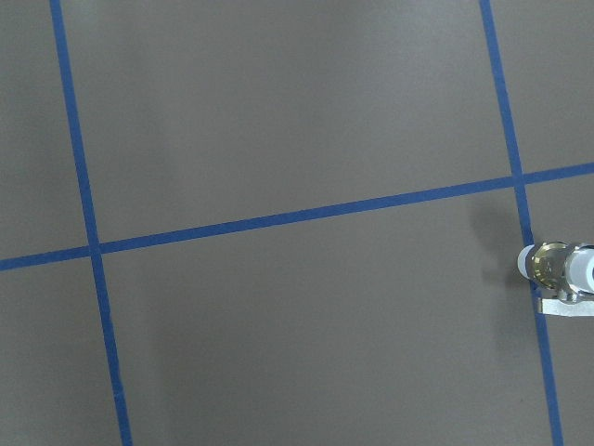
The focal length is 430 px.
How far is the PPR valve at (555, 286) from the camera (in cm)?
35.8
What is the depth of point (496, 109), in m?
0.399
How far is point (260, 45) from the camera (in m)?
0.399
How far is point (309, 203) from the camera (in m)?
0.400
